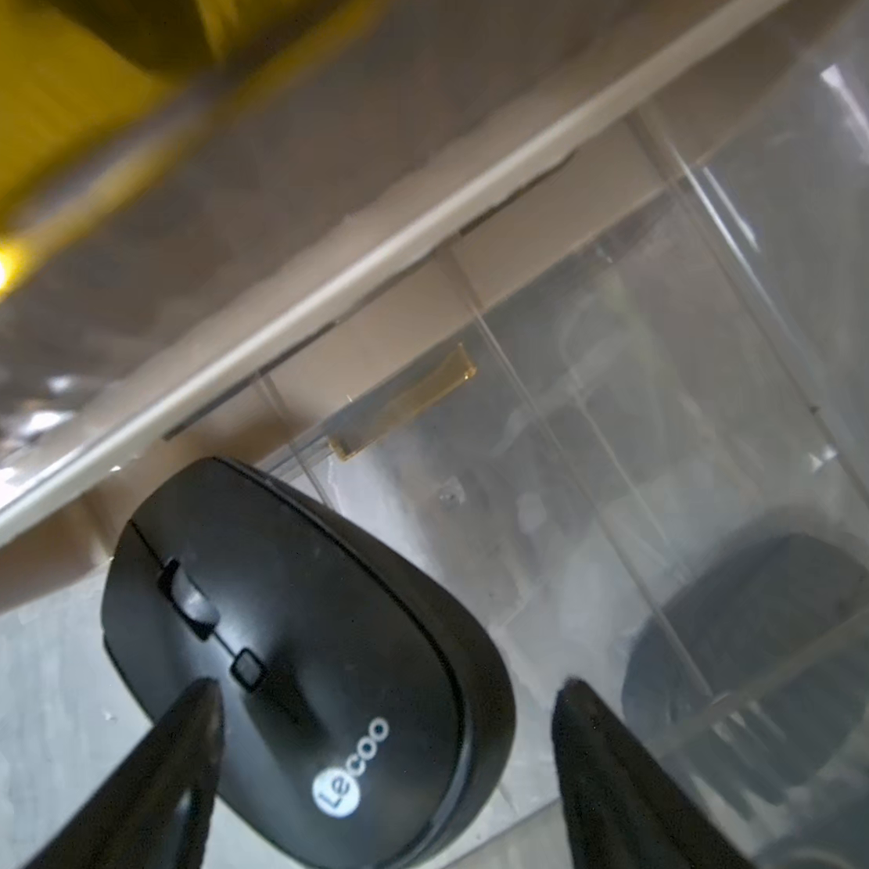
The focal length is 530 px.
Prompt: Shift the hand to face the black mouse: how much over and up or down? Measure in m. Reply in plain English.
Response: Adjust 0.029 m to the left and 0.002 m up.

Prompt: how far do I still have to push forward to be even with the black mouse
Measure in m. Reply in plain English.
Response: Roughly 0.023 m ahead of the tips.

